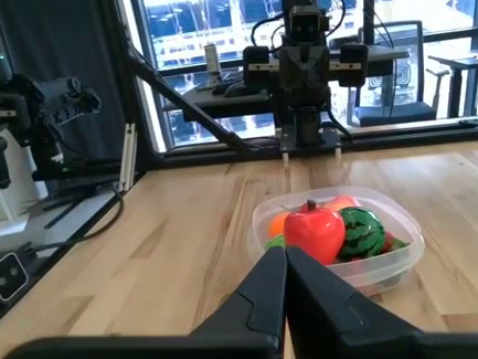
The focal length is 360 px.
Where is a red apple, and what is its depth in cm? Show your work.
Pixel: (315, 225)
Endpoints: (287, 217), (341, 243)
Apparent span = sqrt((341 - 287)^2 + (243 - 217)^2) = 60 px
Real span ≈ 5.6 cm
Depth = focal length * real span / apparent span = 360 * 5.6 / 60 = 33.6 cm
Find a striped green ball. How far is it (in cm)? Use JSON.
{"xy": [363, 243], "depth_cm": 34.5}
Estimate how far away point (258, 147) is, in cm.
77.9
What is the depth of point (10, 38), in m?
2.649
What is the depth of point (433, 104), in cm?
303.3
